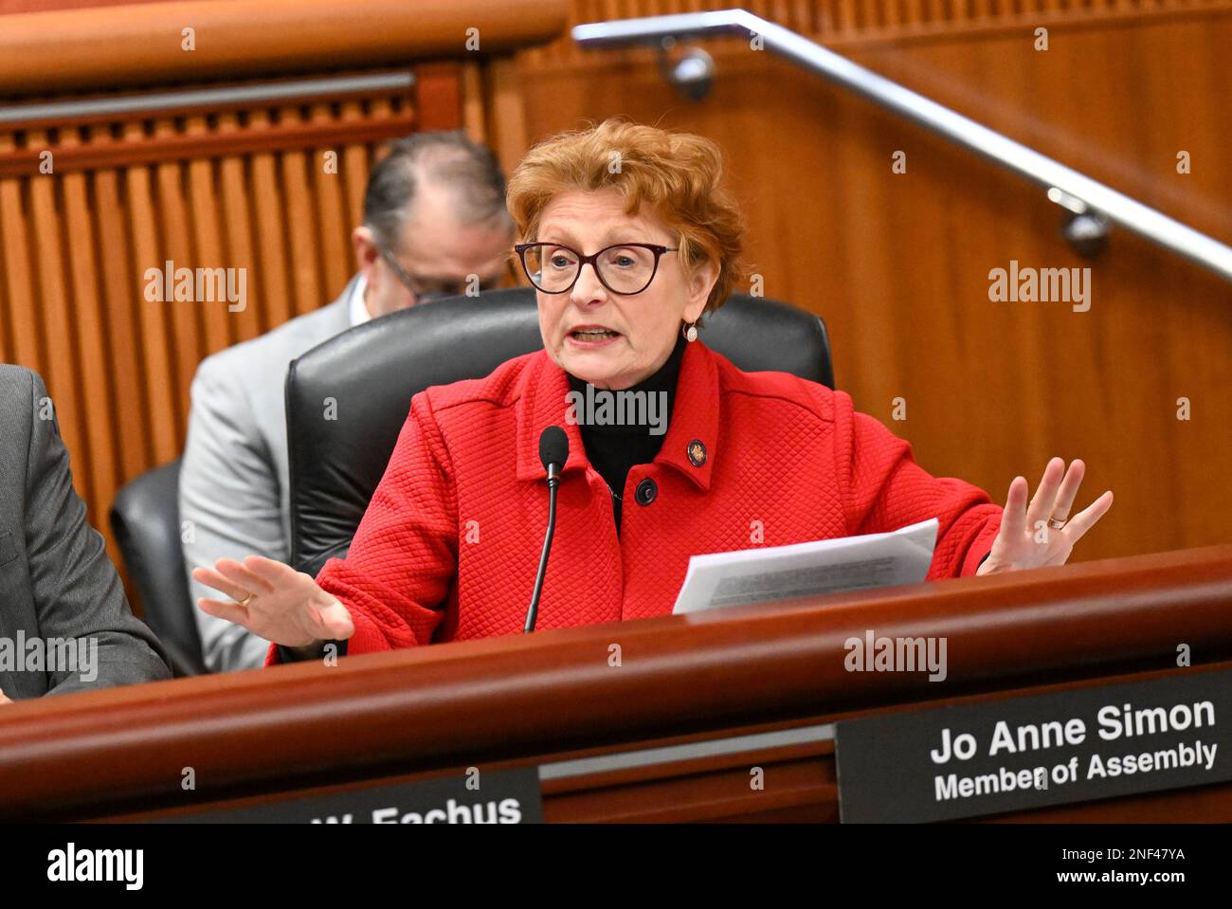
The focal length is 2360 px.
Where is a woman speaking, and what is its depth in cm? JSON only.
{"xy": [643, 472], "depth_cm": 229.9}
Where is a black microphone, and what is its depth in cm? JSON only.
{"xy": [552, 465], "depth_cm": 220.8}
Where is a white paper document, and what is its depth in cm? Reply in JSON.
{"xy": [807, 569], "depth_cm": 186.7}
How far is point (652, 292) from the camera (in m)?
2.311
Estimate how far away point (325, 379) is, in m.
2.396
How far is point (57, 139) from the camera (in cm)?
304.7
